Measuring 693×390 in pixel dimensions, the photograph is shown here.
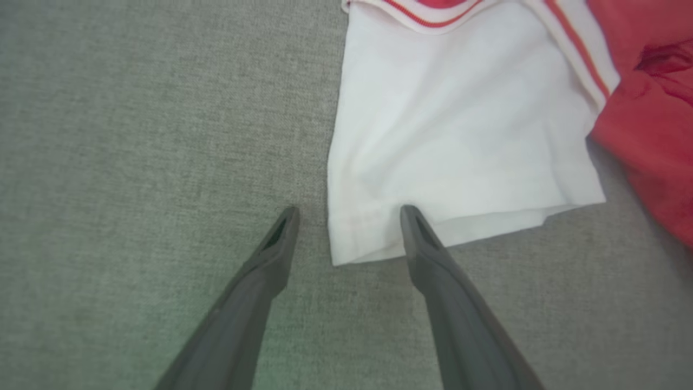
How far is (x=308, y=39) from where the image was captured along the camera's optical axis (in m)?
0.12

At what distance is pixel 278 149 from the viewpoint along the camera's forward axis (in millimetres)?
106

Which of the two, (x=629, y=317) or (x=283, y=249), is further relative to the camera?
(x=629, y=317)

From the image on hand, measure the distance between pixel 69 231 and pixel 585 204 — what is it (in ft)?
0.71

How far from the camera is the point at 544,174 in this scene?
0.383 feet

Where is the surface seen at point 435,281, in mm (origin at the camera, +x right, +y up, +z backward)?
(24, -21, -71)

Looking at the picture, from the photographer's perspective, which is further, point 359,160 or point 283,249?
point 359,160

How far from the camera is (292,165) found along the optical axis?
0.11 metres

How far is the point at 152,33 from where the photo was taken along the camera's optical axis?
4.25 inches

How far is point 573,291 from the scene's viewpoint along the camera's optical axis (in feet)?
0.38

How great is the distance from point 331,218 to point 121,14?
0.13 m

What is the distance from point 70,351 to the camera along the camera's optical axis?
0.08 metres

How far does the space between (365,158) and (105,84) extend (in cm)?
10.9

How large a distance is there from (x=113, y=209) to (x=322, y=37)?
113 millimetres

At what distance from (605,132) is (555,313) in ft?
0.30

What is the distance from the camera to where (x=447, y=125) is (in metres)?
0.11

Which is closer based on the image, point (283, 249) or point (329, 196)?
point (283, 249)

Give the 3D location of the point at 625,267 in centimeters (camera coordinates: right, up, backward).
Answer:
(14.1, -3.2, -12.5)

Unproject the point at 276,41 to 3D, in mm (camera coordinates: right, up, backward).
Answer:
(-32, 75, -117)

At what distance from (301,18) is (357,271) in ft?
0.39

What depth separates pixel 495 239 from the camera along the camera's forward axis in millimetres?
115
